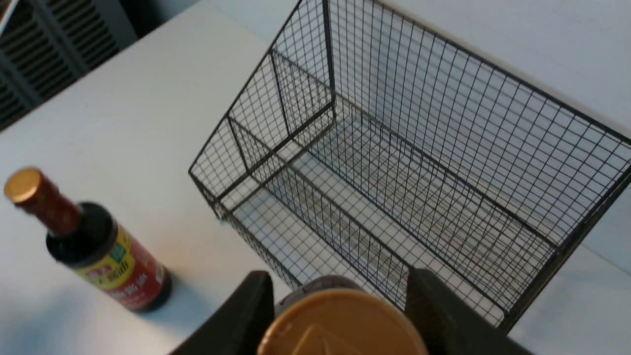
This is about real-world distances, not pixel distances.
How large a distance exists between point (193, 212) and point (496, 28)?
429 millimetres

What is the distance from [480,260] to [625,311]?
17.3 cm

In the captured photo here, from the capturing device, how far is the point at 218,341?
0.240 ft

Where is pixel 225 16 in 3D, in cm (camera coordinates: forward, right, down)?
(83.3, -16.8, -30.7)

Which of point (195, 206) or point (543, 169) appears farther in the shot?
point (195, 206)

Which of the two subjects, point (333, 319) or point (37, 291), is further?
point (37, 291)

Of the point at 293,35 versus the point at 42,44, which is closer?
the point at 293,35

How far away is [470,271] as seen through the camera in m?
0.551

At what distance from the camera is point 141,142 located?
0.681 metres

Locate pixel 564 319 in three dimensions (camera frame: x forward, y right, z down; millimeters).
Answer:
(526, 291, 162)

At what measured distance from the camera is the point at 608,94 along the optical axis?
395mm

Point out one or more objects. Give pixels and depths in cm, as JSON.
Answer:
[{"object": "tan cap", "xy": [340, 330], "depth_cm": 8.0}]

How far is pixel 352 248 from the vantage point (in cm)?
57.3

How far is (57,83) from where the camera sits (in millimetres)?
942

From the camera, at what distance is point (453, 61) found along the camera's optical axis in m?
0.488

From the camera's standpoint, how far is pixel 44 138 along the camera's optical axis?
69.4cm

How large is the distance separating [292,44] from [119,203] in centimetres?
34.4
